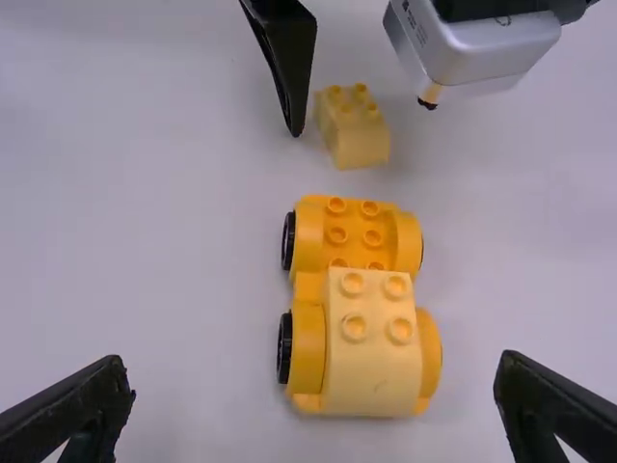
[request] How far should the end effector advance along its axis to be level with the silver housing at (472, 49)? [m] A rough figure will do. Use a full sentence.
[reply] Moving straight along its axis, the tool tip reaches the level of the silver housing at (472, 49) after 0.05 m.
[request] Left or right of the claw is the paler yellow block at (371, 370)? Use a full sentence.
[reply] Horizontally, the paler yellow block at (371, 370) is offset from the gripper to the right.
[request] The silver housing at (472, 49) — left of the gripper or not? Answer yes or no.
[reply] No
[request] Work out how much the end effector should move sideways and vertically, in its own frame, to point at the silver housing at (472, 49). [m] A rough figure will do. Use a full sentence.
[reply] The in-plane displacement from the gripper axis to the silver housing at (472, 49) amounts to 0.05 m right and 0.07 m up.
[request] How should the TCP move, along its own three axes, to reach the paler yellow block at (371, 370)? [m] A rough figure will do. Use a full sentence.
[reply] In the end effector's own frame, reaching the paler yellow block at (371, 370) takes a move of 0.02 m right, 0.02 m down and 0.02 m forward.
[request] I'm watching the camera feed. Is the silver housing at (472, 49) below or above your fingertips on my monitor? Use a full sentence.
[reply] In the photo, the silver housing at (472, 49) is above the fingertips.
